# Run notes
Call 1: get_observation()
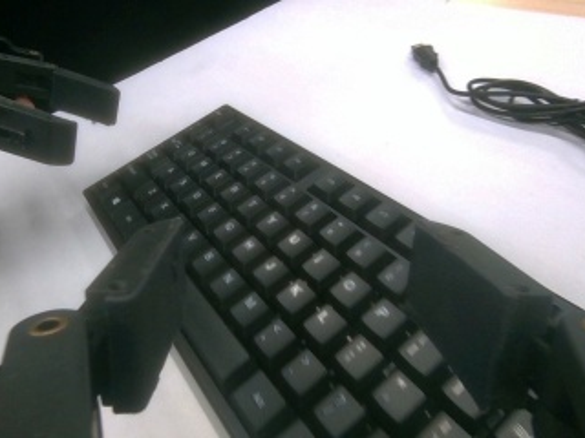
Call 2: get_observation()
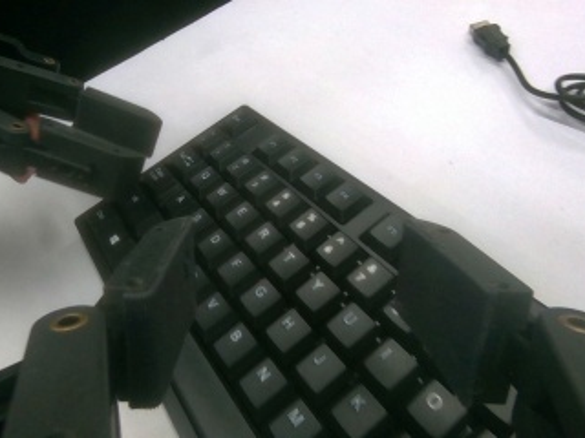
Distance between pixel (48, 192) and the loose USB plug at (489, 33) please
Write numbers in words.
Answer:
three hundred eighteen millimetres
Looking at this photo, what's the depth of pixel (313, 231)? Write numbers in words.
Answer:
one hundred seventy-eight millimetres
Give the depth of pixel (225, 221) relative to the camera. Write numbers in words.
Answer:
one hundred ninety-four millimetres
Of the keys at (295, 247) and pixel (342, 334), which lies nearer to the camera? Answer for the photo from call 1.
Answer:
pixel (342, 334)
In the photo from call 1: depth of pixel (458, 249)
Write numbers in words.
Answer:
eighty-six millimetres
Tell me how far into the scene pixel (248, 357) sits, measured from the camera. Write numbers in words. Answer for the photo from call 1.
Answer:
one hundred sixty-one millimetres
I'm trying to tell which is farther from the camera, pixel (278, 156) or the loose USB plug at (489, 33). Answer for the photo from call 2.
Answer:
the loose USB plug at (489, 33)
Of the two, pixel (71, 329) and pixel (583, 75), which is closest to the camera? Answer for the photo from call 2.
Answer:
pixel (71, 329)
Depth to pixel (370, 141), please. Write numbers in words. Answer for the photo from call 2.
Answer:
two hundred forty-one millimetres
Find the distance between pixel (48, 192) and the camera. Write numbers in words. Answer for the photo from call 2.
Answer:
two hundred sixty-four millimetres
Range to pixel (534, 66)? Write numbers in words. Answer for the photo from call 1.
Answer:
three hundred eight millimetres
